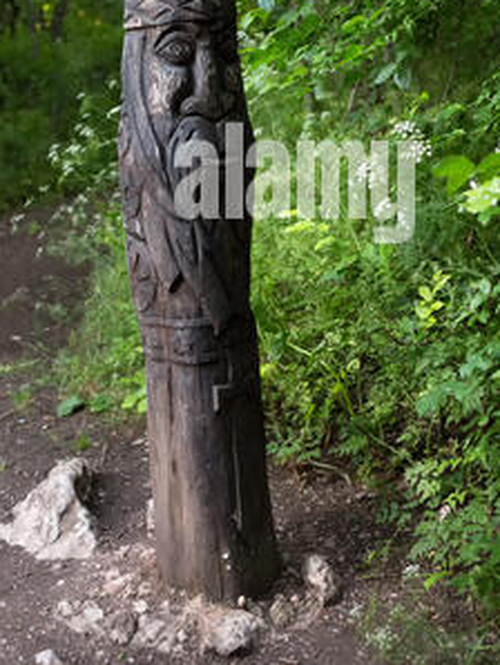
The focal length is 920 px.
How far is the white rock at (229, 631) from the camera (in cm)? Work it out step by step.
Edge pixels: (197, 626), (262, 626)
Physical size: about 21.5 cm
Size in the image = 262 - 197 = 65 px
Distance from the camera = focal length * physical size / size in the image = 920 * 21.5 / 65 = 304.3 cm
